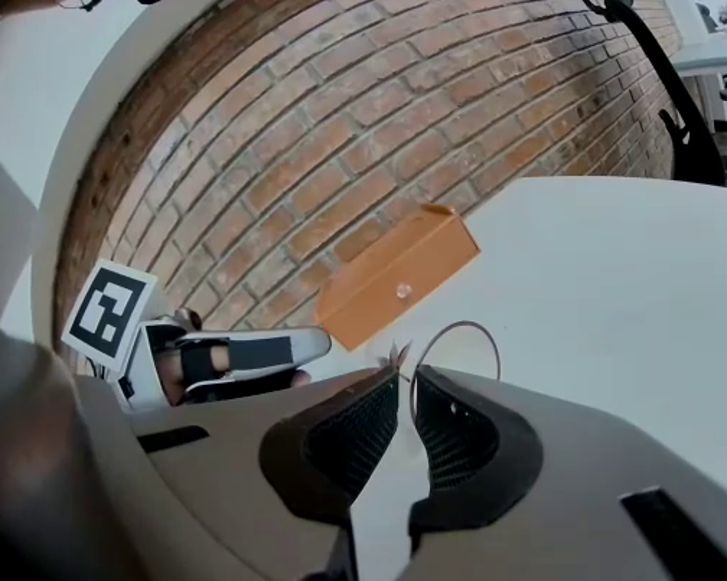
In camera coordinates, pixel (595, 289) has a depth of 120 mm.
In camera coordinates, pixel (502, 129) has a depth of 314 mm.
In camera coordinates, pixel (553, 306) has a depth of 145 mm.
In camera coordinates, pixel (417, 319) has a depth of 277 mm.
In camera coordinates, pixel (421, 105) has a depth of 304 mm.
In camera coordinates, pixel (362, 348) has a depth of 318 mm.
